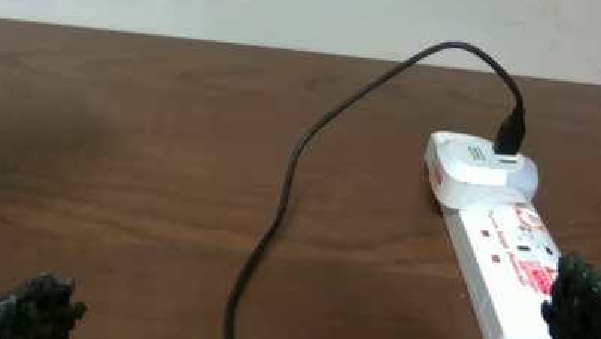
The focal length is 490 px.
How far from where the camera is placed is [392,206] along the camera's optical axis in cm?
37.4

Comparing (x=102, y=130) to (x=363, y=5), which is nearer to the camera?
(x=102, y=130)

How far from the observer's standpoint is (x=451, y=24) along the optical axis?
22.16 inches

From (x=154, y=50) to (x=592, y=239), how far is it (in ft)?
1.565

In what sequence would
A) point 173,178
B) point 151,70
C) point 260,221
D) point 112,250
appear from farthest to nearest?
point 151,70, point 173,178, point 260,221, point 112,250

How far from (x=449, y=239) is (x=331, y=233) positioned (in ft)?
0.279

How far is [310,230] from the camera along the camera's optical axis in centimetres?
34.4

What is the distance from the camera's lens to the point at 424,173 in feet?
1.355

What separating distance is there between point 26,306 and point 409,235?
0.973ft

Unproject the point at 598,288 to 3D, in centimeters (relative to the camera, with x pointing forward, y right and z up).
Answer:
(8.2, 4.9, -2.0)

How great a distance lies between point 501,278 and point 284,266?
13.2 centimetres

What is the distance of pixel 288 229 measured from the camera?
344 mm

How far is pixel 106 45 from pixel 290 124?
0.263 metres

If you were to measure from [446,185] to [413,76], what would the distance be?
0.255 m

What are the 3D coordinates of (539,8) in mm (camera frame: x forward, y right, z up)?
(549, 276, 186)

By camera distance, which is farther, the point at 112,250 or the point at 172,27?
the point at 172,27

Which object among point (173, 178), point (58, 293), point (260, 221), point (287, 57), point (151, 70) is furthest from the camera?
point (287, 57)

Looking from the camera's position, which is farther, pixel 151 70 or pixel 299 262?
pixel 151 70

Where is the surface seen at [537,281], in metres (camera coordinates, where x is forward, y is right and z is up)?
(0.290, 0.140, -0.066)

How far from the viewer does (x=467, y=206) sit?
1.136 ft

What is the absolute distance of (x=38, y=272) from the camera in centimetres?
29.2

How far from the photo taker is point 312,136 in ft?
1.445

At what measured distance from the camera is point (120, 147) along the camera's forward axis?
1.312 feet
